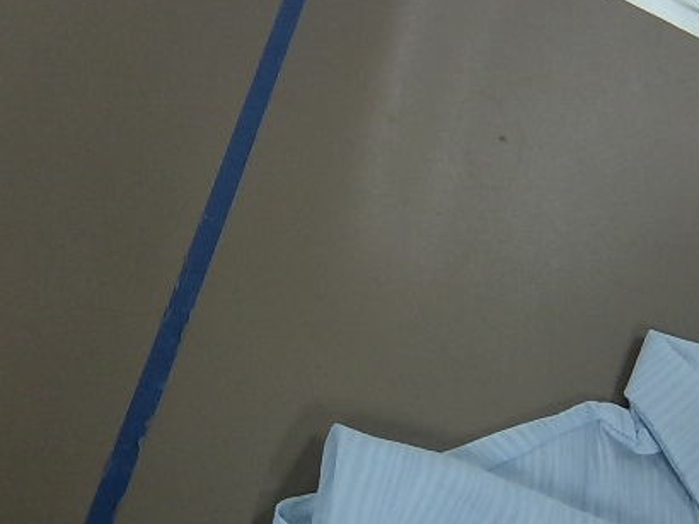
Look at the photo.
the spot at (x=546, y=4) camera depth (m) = 0.431
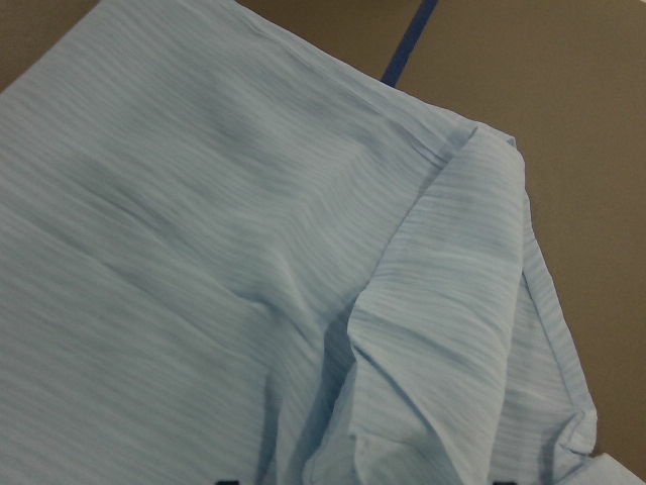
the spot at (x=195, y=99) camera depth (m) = 0.270
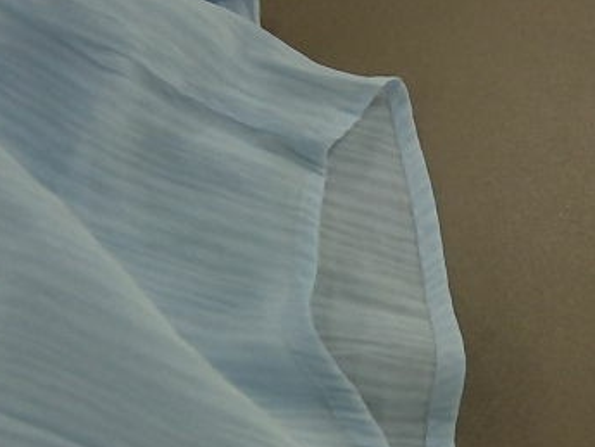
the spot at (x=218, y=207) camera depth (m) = 0.250
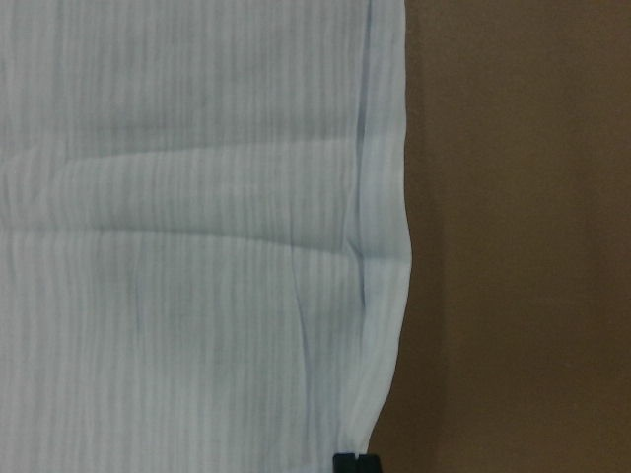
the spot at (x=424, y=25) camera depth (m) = 0.173
